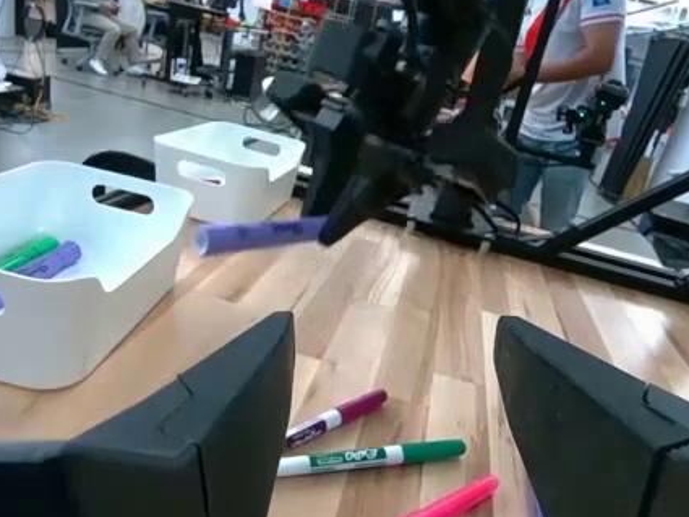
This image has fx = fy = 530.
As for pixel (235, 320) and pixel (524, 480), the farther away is pixel (235, 320).
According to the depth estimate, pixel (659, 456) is 5.9cm from the camera.
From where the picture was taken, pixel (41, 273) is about 41.9cm away.
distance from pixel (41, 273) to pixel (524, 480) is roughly 38.9cm
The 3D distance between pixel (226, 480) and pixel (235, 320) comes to 38.6cm.
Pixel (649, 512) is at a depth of 6.1cm.
